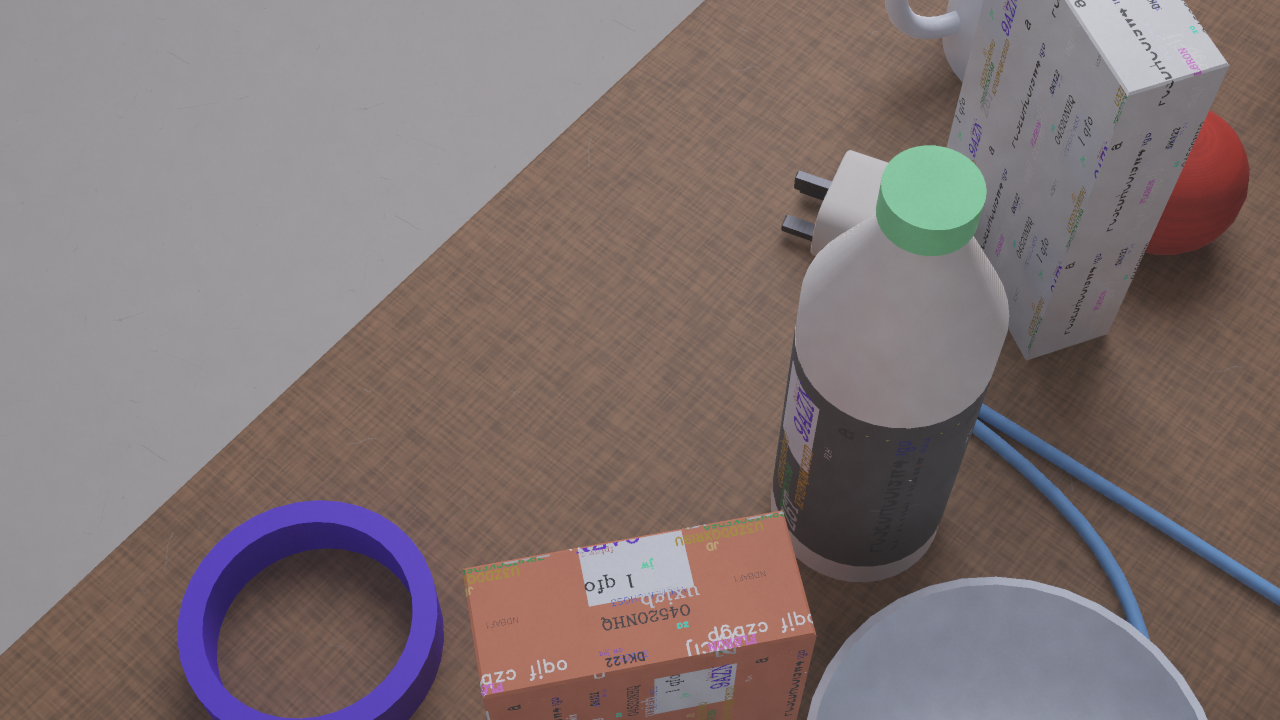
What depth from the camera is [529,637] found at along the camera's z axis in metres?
0.457

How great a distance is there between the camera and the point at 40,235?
1.867 m

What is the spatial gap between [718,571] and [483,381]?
0.241 m

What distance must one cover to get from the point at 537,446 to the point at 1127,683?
24.1 cm

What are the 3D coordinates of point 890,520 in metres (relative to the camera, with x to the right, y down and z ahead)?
(0.089, 0.057, 0.594)

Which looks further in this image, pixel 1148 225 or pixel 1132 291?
pixel 1132 291

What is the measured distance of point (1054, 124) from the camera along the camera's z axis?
0.601m

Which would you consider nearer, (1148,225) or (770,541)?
(770,541)

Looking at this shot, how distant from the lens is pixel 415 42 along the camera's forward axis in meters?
2.009

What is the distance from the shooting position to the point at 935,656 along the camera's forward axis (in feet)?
1.997

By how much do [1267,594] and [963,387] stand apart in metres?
0.195

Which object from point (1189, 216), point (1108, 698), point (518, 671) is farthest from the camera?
point (1189, 216)

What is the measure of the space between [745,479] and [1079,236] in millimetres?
159

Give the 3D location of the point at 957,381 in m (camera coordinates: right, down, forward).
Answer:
(0.098, 0.007, 0.517)

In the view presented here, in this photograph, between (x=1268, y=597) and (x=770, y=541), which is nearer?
(x=770, y=541)

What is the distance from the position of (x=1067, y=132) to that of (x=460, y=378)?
0.850 feet

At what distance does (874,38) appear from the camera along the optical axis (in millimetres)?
780

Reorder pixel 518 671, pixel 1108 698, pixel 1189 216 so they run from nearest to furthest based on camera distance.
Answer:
pixel 518 671 → pixel 1108 698 → pixel 1189 216

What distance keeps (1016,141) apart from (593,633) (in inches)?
11.17

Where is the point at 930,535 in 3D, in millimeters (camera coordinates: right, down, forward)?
(109, 66, 631)

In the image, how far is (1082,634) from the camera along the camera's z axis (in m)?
0.598

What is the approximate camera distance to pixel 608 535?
651 mm

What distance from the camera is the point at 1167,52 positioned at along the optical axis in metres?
0.553
